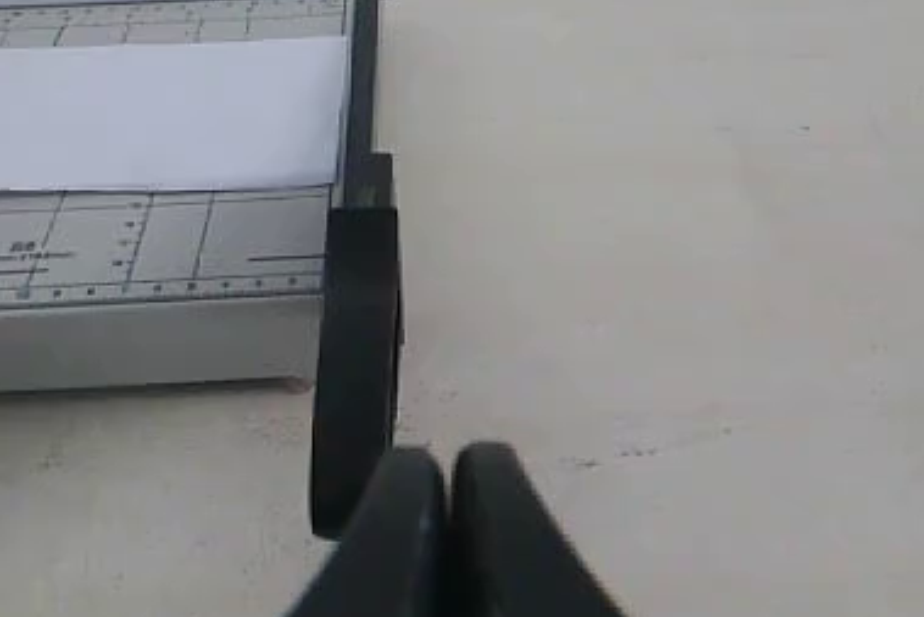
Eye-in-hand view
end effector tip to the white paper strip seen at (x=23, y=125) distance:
36 centimetres.
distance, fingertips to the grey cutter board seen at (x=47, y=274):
28 centimetres.
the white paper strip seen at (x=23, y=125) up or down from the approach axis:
Down.
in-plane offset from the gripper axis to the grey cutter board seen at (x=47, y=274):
Left: 12 centimetres, down: 8 centimetres.
